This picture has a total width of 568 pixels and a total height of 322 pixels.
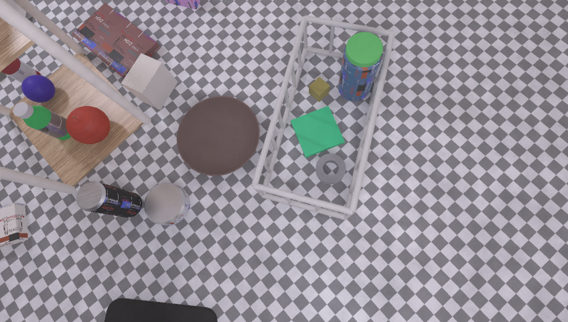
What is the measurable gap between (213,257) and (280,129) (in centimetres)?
29.7

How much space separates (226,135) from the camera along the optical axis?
2.305 feet

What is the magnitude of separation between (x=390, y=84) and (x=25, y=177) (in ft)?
2.431

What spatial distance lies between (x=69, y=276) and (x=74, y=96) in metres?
0.404

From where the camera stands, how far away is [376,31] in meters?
0.614

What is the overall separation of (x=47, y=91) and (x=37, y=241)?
32.9cm

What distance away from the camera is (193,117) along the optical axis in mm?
698

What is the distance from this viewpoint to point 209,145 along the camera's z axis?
2.296 ft

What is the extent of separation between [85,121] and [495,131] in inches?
33.06

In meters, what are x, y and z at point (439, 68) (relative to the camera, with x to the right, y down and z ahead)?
(0.343, -0.204, 0.707)

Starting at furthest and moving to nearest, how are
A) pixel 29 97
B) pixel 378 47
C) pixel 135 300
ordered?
1. pixel 29 97
2. pixel 135 300
3. pixel 378 47

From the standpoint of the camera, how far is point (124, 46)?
0.762 m

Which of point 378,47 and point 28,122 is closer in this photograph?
point 378,47

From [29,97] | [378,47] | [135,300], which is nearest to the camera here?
[378,47]

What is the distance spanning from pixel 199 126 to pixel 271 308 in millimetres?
402

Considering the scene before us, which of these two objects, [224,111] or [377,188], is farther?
[224,111]

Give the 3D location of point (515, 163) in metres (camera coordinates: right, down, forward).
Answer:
(0.462, 0.005, 0.641)

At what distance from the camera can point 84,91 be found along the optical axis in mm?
758

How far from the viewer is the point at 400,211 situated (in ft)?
2.083

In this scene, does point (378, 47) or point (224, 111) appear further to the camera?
point (224, 111)

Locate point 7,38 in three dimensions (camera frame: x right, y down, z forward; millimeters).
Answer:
(-380, -168, 441)

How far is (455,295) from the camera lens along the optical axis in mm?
589

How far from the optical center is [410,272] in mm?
605
